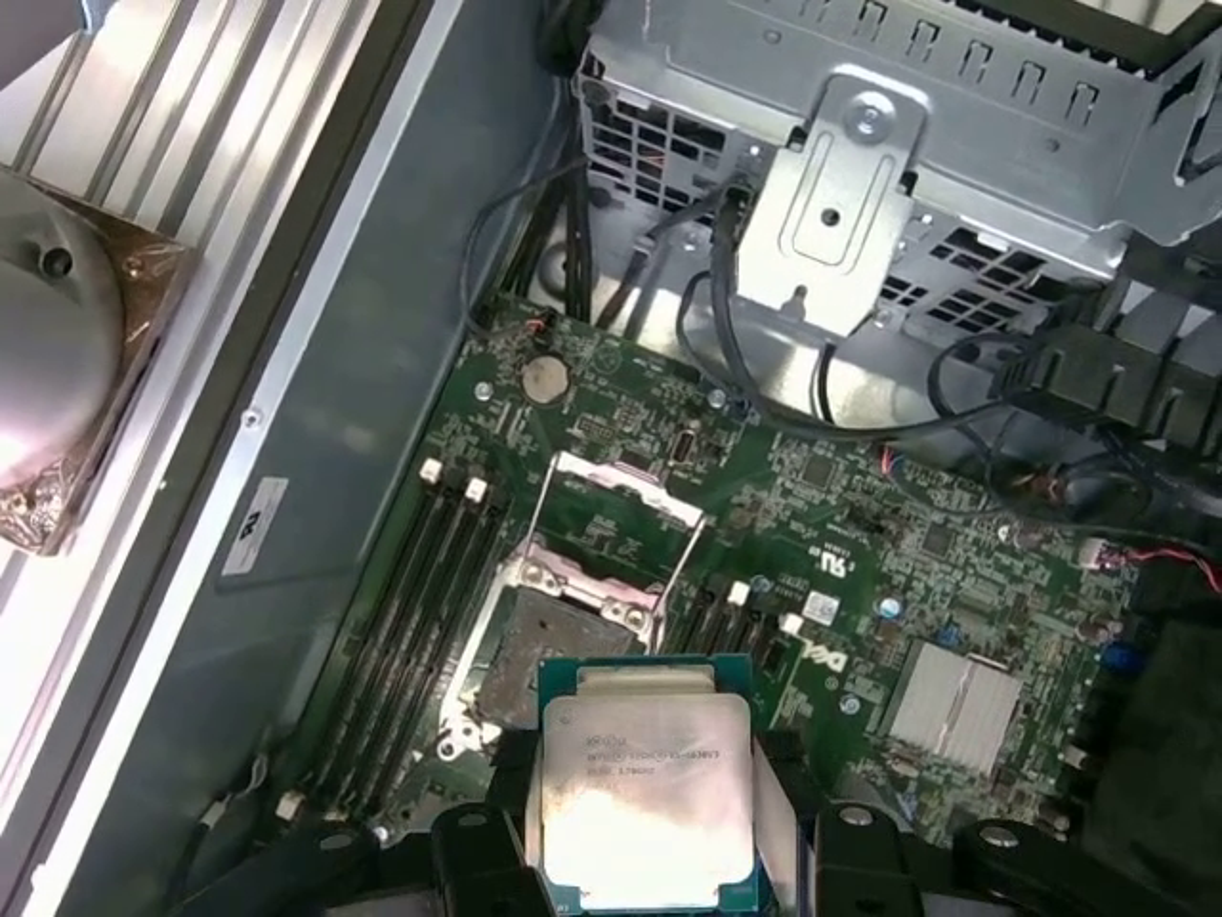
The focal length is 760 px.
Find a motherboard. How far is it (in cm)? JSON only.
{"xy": [596, 505], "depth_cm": 32.5}
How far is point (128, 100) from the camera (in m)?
0.369
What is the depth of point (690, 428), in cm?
31.7
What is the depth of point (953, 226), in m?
0.257
